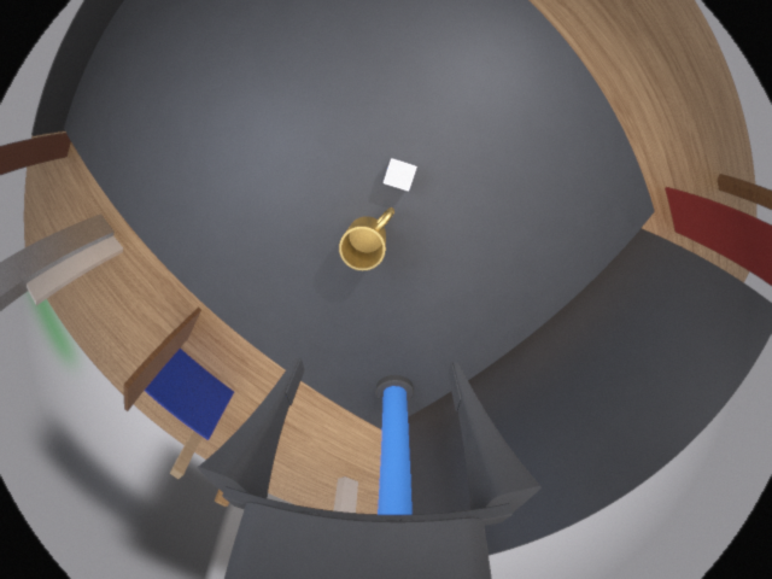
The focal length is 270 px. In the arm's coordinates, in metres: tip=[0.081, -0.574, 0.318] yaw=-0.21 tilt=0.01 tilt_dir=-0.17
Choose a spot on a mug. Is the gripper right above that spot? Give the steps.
Mug: at (366, 241)
Spot straight below the gripper: (383, 252)
Error right in the image ≈ -0.033 m
Error up in the image ≈ -0.005 m (as if seen from straight overhead; perspective puts the point's pixel above the landing spot)
Image right, in the arm's axes = (cos(yaw), sin(yaw)) = (cos(-0.21), sin(-0.21)) = (0.978, -0.208)
Image up, in the arm's axes = (-sin(yaw), cos(yaw)) = (0.208, 0.978)
Move = error right * image right + error up * image up = -0.033 * (0.978, -0.208) + (-0.005) * (0.208, 0.978) = (-0.033, 0.002) m
Goal = tip + move = (0.081, -0.574) + (-0.033, 0.002) = (0.048, -0.572) m
Length of the move = sqrt((-0.033)^2 + 0.002^2) = 0.033 m
Lined up (within 0.02 m)? 0.033 >= 0.02, so no
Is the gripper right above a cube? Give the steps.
Cube: at (399, 174)
Spot straight below the gripper: (383, 252)
Error right in the image ≈ 0.023 m
Error up in the image ≈ 0.111 m
Image right, in the arm's axes = (cos(yaw), sin(yaw)) = (cos(-0.21), sin(-0.21)) = (0.978, -0.208)
Image up, in the arm's axes = (-sin(yaw), cos(yaw)) = (0.208, 0.978)
Move = error right * image right + error up * image up = 0.023 * (0.978, -0.208) + 0.111 * (0.208, 0.978) = (0.046, 0.104) m
Goal = tip + move = (0.081, -0.574) + (0.046, 0.104) = (0.127, -0.470) m
Length of the move = sqrt(0.046^2 + 0.104^2) = 0.114 m
Lined up (within 0.02 m)? 0.114 >= 0.02, so no
